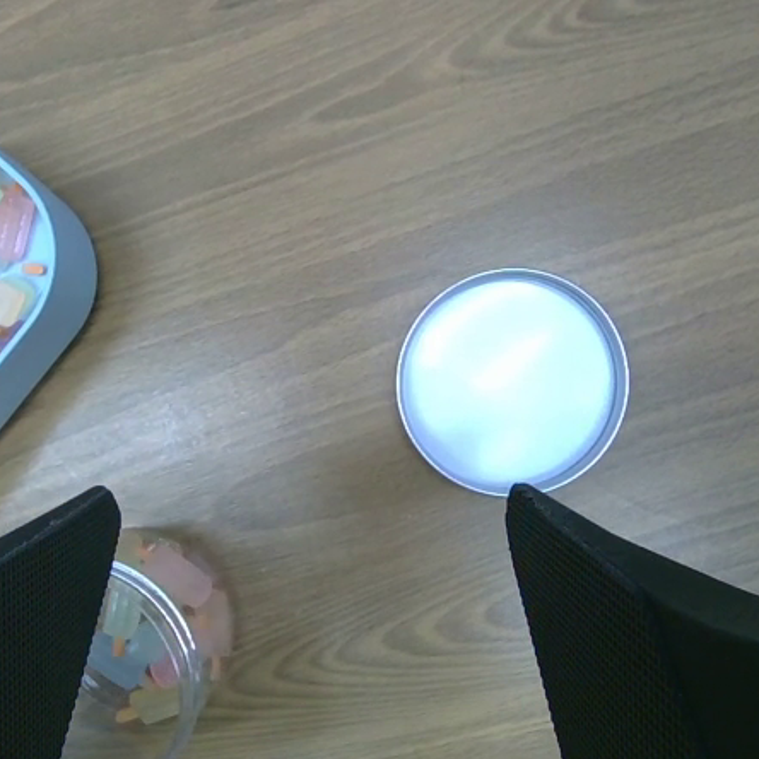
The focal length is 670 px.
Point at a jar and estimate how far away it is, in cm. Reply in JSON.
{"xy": [161, 641], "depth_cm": 25.6}
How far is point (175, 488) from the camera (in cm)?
27.9
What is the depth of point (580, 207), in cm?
26.0
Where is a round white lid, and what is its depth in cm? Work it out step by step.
Position in the image: (513, 376)
Edges: (399, 394), (626, 367)
Apparent span = √((626 − 399)² + (394 − 367)²) = 229 px
Physical span ≈ 8.6 cm
Depth = focal length × physical span ÷ apparent span = 670 × 8.6 ÷ 229 = 25.2 cm
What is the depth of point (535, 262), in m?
0.26
